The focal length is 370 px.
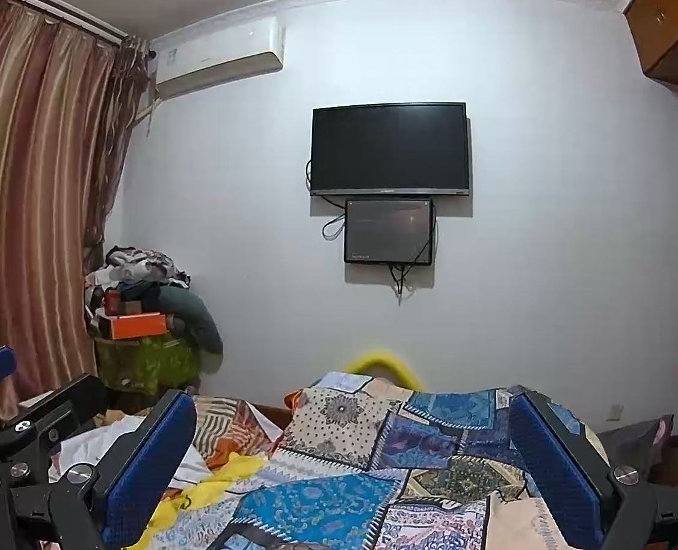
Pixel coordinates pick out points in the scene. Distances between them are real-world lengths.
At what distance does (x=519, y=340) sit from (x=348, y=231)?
93.4 centimetres

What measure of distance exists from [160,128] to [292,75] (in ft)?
3.069

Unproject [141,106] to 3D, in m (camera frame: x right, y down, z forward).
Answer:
(-1.350, -1.163, 2.101)

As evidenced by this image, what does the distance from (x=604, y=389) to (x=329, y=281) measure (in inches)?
58.77

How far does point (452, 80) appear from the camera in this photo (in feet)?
5.176

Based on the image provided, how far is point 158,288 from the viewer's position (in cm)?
168.3

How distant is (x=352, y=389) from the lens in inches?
38.14

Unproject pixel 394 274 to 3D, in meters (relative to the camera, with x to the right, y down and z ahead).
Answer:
(0.253, -0.003, 1.696)

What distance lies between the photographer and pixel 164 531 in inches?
17.44

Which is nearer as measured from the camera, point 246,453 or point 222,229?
point 246,453

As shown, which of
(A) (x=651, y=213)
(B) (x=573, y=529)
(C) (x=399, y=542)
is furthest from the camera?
(A) (x=651, y=213)

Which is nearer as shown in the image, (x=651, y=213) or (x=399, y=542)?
(x=399, y=542)

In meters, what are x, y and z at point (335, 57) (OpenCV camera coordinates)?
(-0.025, -1.157, 1.735)

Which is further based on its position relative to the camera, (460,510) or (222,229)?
(222,229)

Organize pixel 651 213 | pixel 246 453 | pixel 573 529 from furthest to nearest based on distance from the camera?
pixel 651 213, pixel 246 453, pixel 573 529

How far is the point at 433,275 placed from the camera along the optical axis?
1647 millimetres

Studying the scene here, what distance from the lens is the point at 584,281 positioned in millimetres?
1446

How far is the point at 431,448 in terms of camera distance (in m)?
0.814

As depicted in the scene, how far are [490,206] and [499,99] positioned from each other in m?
0.543

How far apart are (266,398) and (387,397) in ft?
3.661

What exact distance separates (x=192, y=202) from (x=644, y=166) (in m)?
2.435

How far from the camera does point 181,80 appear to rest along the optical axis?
6.225 ft

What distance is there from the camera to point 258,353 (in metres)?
1.901
